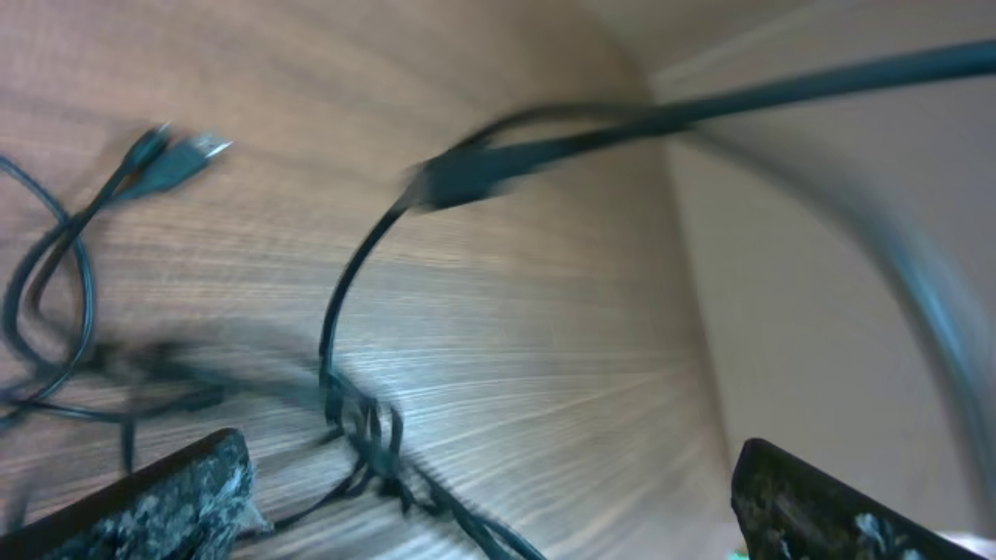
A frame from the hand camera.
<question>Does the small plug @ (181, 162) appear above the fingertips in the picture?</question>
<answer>yes</answer>
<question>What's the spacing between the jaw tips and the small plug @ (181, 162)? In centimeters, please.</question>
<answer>approximately 22.0 cm</answer>
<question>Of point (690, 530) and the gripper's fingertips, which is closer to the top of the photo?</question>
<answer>the gripper's fingertips</answer>
